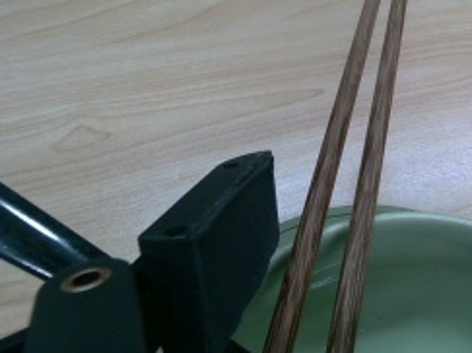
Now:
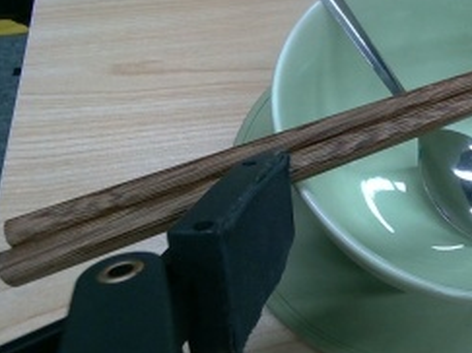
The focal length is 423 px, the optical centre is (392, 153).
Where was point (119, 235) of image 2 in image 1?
out of view
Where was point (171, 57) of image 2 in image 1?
hidden
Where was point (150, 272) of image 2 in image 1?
on the gripper
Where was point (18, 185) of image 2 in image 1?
out of view
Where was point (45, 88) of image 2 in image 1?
out of view
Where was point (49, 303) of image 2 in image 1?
out of view
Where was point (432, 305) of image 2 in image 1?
out of view
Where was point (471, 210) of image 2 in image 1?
out of view
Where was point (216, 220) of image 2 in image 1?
on the gripper
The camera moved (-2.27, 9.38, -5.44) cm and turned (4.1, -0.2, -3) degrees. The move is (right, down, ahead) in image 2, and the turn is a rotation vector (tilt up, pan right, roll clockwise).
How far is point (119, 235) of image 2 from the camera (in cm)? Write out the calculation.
Match in image 1: out of view, so can't triangulate
Estimated depth ≈ 8.5 cm
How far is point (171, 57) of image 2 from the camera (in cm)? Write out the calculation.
Match in image 1: hidden, so can't triangulate
Estimated depth ≈ 20.3 cm
